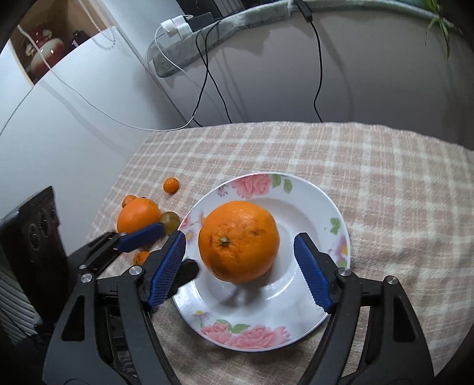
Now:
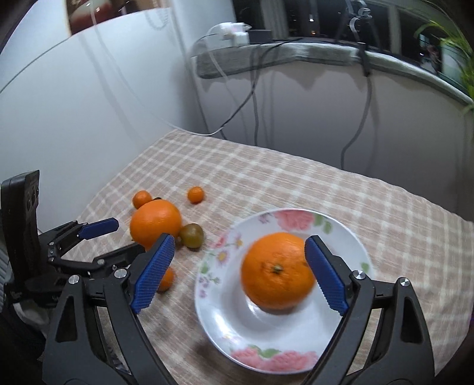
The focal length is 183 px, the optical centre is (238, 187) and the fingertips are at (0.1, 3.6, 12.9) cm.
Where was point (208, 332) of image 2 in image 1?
[180, 310]
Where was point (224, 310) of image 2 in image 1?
[196, 286]
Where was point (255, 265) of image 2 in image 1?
[205, 240]
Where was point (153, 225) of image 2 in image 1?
[133, 221]
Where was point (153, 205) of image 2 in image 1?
[132, 203]
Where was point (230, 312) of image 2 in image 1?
[202, 288]
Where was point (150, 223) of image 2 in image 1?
[130, 220]
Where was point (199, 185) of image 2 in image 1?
[173, 176]
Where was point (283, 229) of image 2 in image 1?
[242, 197]
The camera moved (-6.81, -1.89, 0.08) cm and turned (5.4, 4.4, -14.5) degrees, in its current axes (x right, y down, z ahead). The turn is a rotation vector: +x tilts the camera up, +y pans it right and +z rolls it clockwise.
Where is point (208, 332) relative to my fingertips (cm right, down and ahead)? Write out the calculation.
In image 1: (180, 310)
Lens distortion: too large to triangulate
Depth by eye: about 12.4 cm
Right of the camera: about -2.7 cm
Down from the camera: about 13.1 cm
Offset = (right, down, depth) - fingertips = (-2.7, 13.1, 12.4) - (0.1, 3.6, 12.9) = (-2.8, 9.5, -0.5) cm
If I closed now, would that point be between the fingertips? no
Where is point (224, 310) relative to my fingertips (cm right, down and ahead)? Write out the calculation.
In image 1: (196, 286)
Lens distortion: too large to triangulate
Depth by eye: about 15.1 cm
Right of the camera: about -1.3 cm
Down from the camera: about 12.2 cm
Offset = (right, down, depth) - fingertips = (-1.3, 12.2, 15.1) - (0.1, 3.6, 12.9) = (-1.4, 8.6, 2.2) cm
If I closed now, would that point be between the fingertips? no
